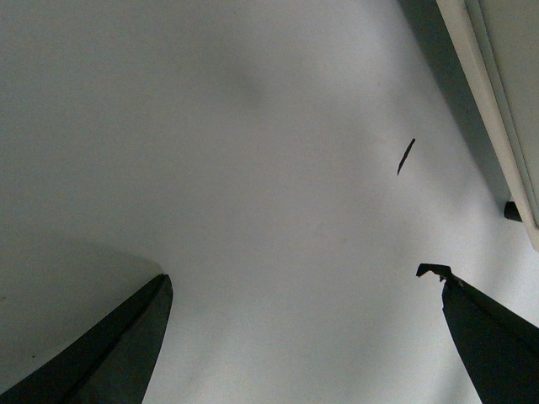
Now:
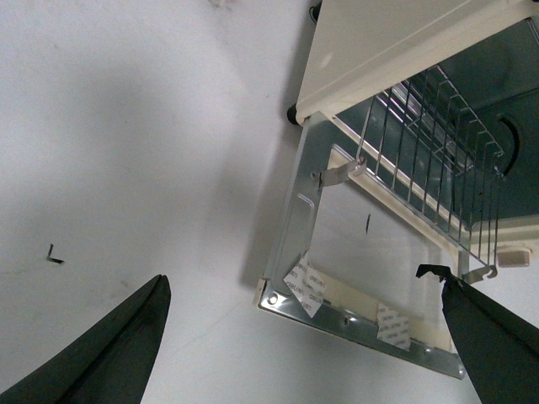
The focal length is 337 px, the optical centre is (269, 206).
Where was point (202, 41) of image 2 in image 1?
out of view
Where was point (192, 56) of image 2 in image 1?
out of view
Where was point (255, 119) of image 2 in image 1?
out of view
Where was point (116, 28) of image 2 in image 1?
out of view
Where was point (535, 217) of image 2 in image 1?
out of view
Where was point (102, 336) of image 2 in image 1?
on the gripper
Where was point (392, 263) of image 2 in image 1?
[430, 230]
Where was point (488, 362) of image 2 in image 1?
on the gripper
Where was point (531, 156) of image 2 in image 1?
out of view
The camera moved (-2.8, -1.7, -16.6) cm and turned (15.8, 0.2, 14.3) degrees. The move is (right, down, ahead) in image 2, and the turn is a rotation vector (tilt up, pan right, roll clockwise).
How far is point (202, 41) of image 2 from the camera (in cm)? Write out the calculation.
Match in image 1: out of view, so can't triangulate
Depth ≈ 26.2 cm
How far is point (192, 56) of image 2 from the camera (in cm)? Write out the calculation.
Match in image 1: out of view, so can't triangulate
Depth ≈ 25.3 cm
